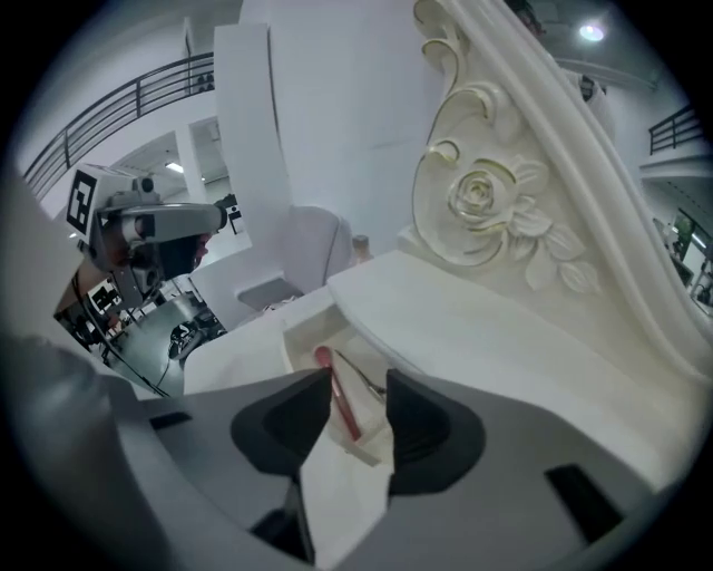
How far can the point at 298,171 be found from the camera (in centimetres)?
54.9

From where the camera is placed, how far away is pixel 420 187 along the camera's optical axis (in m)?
0.17

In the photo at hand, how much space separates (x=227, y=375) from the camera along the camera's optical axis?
203 mm

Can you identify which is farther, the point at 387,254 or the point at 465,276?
the point at 387,254

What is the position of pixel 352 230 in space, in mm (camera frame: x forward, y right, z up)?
(408, -14, 141)

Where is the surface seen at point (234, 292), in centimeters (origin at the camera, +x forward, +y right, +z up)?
(74.7, -63.2, -3.2)

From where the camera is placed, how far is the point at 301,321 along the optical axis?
189mm

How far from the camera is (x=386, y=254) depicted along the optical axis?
25.5 cm

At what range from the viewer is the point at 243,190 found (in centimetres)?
58.7

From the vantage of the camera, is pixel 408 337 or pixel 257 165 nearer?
pixel 408 337

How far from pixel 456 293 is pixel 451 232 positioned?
68mm

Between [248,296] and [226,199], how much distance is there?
1480mm

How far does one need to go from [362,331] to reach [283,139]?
84.0cm

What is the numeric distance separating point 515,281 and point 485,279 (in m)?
0.03

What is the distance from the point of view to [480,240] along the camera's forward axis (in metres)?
0.14

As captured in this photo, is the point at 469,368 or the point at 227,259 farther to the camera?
the point at 227,259

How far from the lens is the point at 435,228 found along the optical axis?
0.18 m

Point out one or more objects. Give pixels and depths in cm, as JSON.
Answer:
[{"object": "red pencil-like stick", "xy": [344, 410], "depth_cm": 14.9}]
